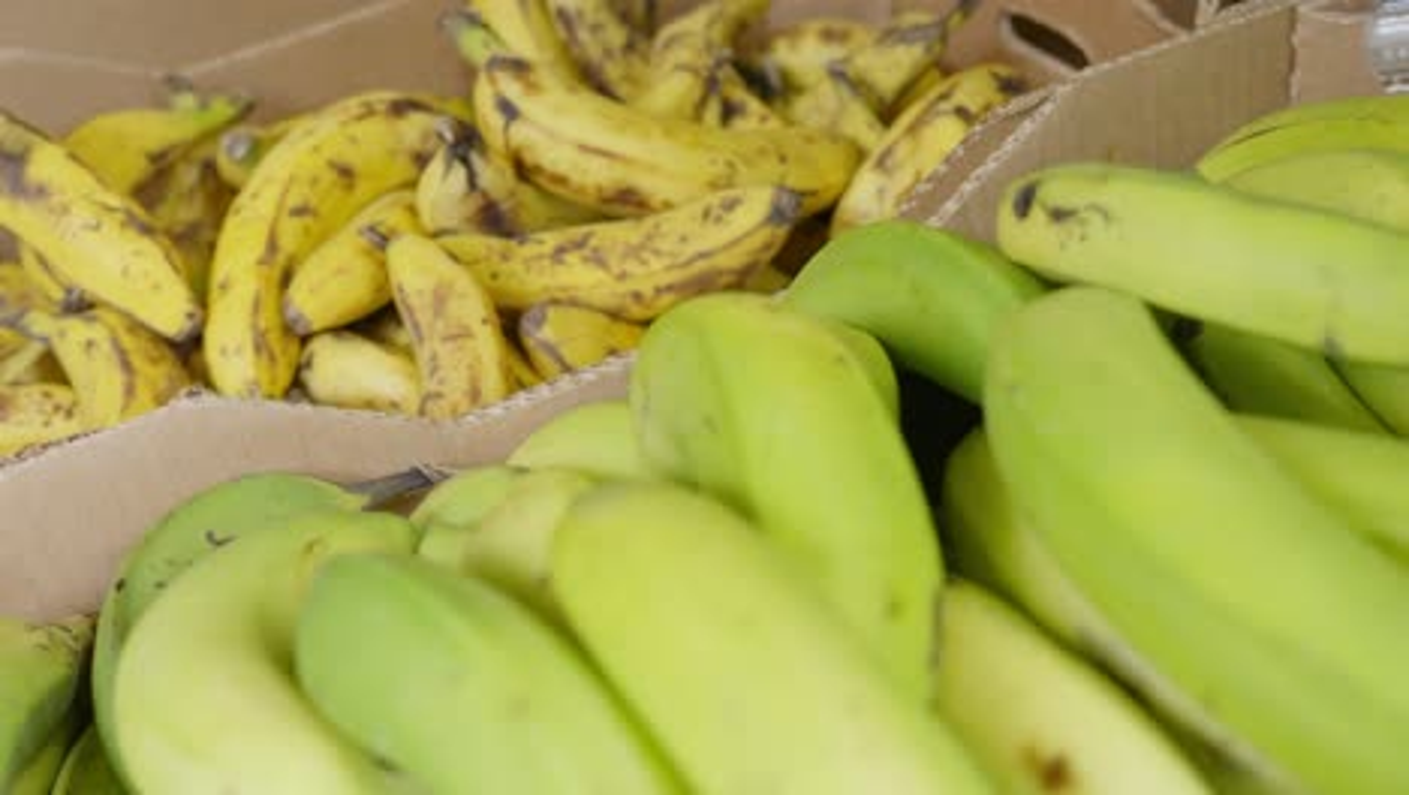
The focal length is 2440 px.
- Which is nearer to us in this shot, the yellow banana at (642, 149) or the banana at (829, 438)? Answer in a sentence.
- That's the banana.
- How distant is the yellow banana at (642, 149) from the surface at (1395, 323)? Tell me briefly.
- Approximately 57.5 centimeters.
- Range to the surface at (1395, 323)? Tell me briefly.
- Looks like 68.6 centimeters.
